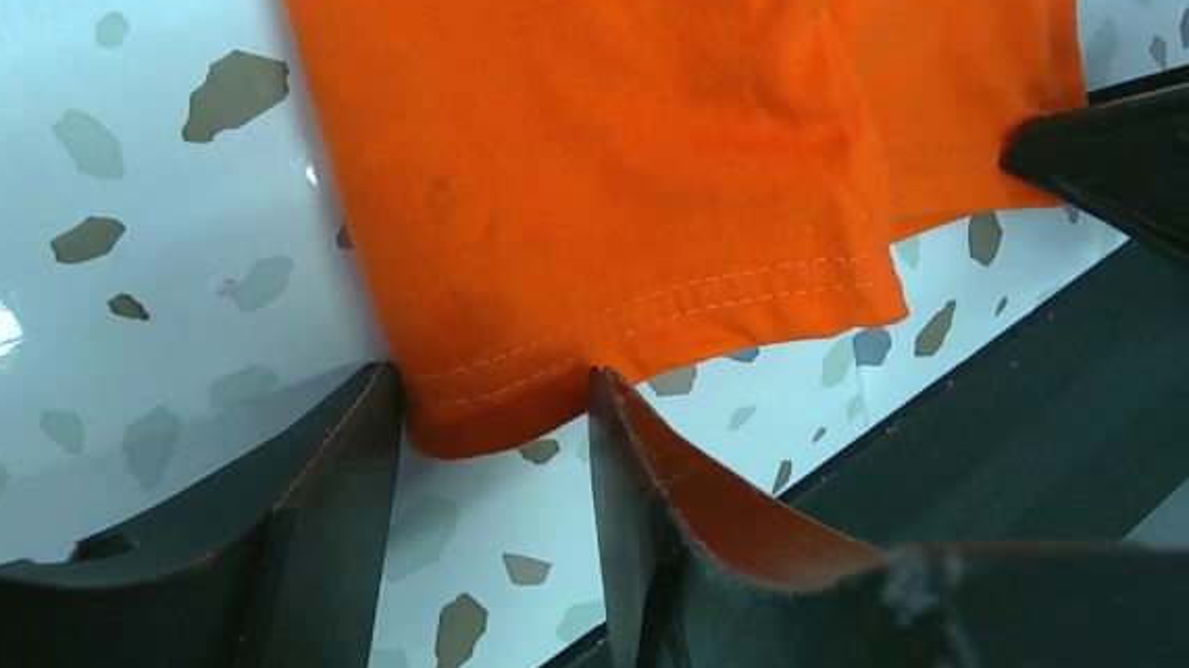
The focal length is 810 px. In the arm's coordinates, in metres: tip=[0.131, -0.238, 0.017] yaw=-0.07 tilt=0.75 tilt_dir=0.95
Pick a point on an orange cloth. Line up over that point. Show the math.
Orange cloth: pixel (636, 3)
Going straight down, the gripper lands at: (488, 379)
Error right in the image ≈ 0.032 m
Error up in the image ≈ 0.068 m
Image right, in the arm's axes = (cos(yaw), sin(yaw)) = (cos(-0.07), sin(-0.07)) = (0.998, -0.070)
Image up, in the arm's axes = (-sin(yaw), cos(yaw)) = (0.070, 0.998)
Move = error right × image right + error up × image up = 0.032 × (0.998, -0.070) + 0.068 × (0.070, 0.998) = (0.037, 0.066) m
Target = tip + move = (0.131, -0.238) + (0.037, 0.066) = (0.168, -0.172) m
Length of the move = √(0.037² + 0.066²) = 0.076 m
Lined up to begin with (within 0.02 m)? 0.076 ≥ 0.02, so no
